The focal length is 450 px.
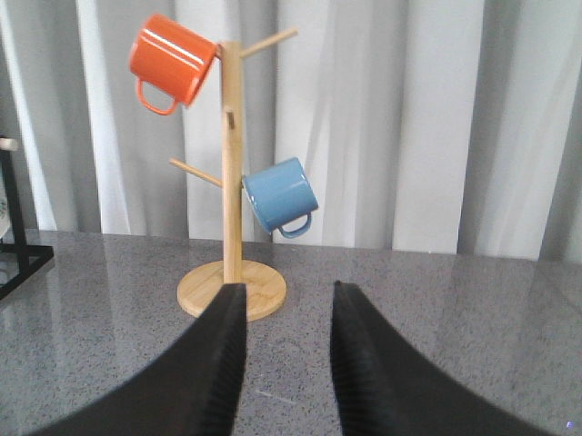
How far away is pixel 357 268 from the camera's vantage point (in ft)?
2.059

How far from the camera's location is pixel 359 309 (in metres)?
0.097

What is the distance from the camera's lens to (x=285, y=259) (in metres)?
0.646

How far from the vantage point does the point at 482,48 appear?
0.588m

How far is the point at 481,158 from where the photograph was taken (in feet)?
2.103

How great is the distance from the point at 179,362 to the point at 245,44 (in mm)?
571

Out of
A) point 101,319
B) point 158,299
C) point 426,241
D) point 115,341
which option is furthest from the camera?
point 426,241

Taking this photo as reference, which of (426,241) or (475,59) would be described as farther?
(426,241)

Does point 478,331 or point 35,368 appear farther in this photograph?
point 478,331

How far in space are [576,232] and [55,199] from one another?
31.21 inches

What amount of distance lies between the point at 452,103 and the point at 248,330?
1.281ft

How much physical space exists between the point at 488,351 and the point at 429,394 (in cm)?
45.8

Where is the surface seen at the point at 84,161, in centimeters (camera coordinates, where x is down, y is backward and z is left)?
(-7.1, -69.6, 31.5)

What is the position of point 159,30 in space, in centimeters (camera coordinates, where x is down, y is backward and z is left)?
(-16.6, -42.3, 12.0)

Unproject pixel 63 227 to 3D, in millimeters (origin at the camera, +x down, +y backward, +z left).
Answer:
(32, -721, 359)

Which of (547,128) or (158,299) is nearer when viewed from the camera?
(158,299)

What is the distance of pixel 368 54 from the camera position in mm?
592

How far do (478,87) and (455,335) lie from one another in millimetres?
331

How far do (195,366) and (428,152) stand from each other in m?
0.598

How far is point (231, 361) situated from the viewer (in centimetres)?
8.9

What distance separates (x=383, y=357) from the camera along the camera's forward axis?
0.079 m

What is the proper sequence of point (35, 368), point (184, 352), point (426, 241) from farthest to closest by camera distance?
point (426, 241)
point (35, 368)
point (184, 352)

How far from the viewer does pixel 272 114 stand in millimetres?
646
